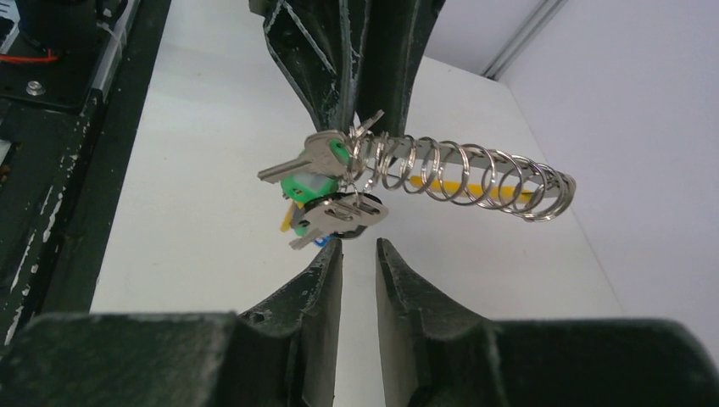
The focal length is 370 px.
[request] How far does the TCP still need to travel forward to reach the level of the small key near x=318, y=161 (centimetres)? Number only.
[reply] 2.8
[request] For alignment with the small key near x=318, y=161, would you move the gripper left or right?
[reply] left
